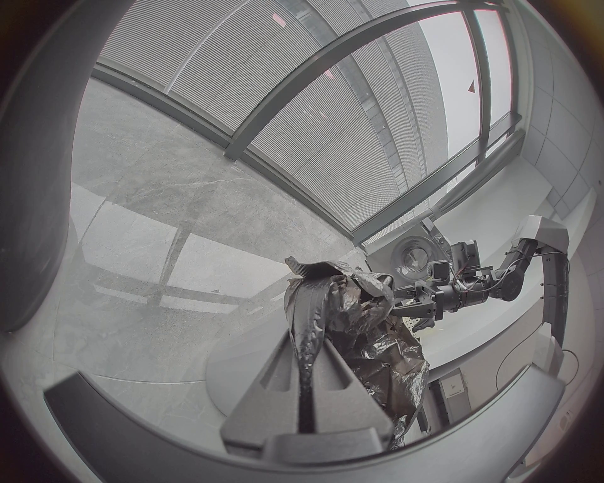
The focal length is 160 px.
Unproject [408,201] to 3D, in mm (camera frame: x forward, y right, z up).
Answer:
(1405, 1042, 407)

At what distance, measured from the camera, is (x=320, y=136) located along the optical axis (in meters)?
0.820

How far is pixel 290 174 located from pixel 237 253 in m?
0.728

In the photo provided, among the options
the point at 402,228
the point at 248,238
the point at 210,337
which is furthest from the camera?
the point at 402,228

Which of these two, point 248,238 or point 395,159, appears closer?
point 248,238

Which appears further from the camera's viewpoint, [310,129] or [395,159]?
[395,159]

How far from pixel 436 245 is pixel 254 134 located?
167.0cm

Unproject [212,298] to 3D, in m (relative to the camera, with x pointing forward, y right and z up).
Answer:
(0.305, -0.187, -0.116)

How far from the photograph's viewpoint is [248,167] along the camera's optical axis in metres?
0.790

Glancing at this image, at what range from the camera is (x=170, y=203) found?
1.079 feet

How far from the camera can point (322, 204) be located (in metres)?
1.256

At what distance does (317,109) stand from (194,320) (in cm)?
97.7

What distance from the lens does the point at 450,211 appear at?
1431 mm

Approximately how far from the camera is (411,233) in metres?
1.417

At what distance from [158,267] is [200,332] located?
14.6cm

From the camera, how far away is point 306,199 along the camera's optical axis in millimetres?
1083

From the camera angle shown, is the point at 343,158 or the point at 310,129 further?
the point at 343,158

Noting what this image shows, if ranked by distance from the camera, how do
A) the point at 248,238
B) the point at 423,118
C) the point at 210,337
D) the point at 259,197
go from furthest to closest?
the point at 423,118
the point at 259,197
the point at 248,238
the point at 210,337

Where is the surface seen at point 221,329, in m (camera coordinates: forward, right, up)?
(0.281, -0.160, -0.172)

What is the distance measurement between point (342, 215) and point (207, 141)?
3.823 feet

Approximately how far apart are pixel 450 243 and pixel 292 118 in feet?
5.324

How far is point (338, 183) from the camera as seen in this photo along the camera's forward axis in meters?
1.132

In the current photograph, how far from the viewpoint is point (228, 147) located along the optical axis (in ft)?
2.161
